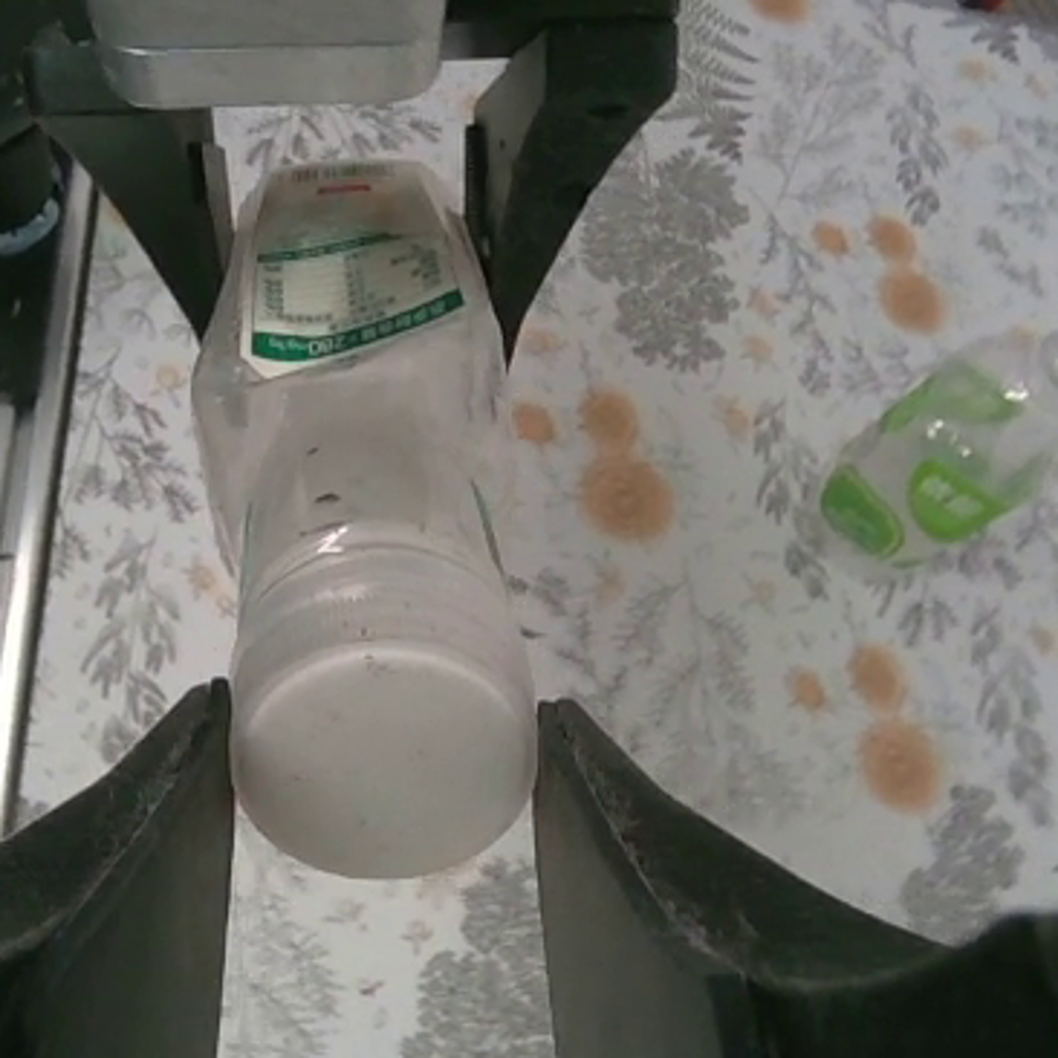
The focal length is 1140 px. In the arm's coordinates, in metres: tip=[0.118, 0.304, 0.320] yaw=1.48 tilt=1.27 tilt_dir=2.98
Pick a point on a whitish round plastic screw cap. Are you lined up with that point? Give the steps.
Whitish round plastic screw cap: pixel (380, 750)
Spot straight below the gripper: (391, 719)
Gap right in the picture ≈ -0.002 m
Gap up in the picture ≈ -0.006 m
Picture right, in the arm's axes = (cos(yaw), sin(yaw)) = (cos(1.48), sin(1.48)) = (0.091, 0.996)
Picture up, in the arm's axes = (-sin(yaw), cos(yaw)) = (-0.996, 0.091)
Move = gap right × picture right + gap up × picture up = -0.002 × (0.091, 0.996) + (-0.006) × (-0.996, 0.091) = (0.006, -0.003) m
Goal = tip + move = (0.118, 0.304) + (0.006, -0.003) = (0.124, 0.301) m
Distance to move = √(0.006² + (-0.003)²) = 0.007 m
Lined up (within 0.02 m)? 0.007 < 0.02, so yes
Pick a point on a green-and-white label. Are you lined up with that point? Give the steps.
Green-and-white label: pixel (354, 284)
Spot straight below the gripper: (391, 719)
Gap right in the picture ≈ -0.001 m
Gap up in the picture ≈ 0.096 m
Picture right, in the arm's axes = (cos(yaw), sin(yaw)) = (cos(1.48), sin(1.48)) = (0.091, 0.996)
Picture up, in the arm's axes = (-sin(yaw), cos(yaw)) = (-0.996, 0.091)
Move = gap right × picture right + gap up × picture up = -0.001 × (0.091, 0.996) + 0.096 × (-0.996, 0.091) = (-0.096, 0.008) m
Goal = tip + move = (0.118, 0.304) + (-0.096, 0.008) = (0.022, 0.312) m
Distance to move = √((-0.096)² + 0.008²) = 0.096 m
Lined up (within 0.02 m)? 0.096 ≥ 0.02, so no
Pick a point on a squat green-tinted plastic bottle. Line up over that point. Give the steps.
Squat green-tinted plastic bottle: pixel (949, 452)
Spot straight below the gripper: (391, 719)
Gap right in the picture ≈ 0.267 m
Gap up in the picture ≈ 0.181 m
Picture right, in the arm's axes = (cos(yaw), sin(yaw)) = (cos(1.48), sin(1.48)) = (0.091, 0.996)
Picture up, in the arm's axes = (-sin(yaw), cos(yaw)) = (-0.996, 0.091)
Move = gap right × picture right + gap up × picture up = 0.267 × (0.091, 0.996) + 0.181 × (-0.996, 0.091) = (-0.156, 0.282) m
Goal = tip + move = (0.118, 0.304) + (-0.156, 0.282) = (-0.038, 0.586) m
Distance to move = √((-0.156)² + 0.282²) = 0.322 m
Already lined up (within 0.02 m)? 0.322 ≥ 0.02, so no
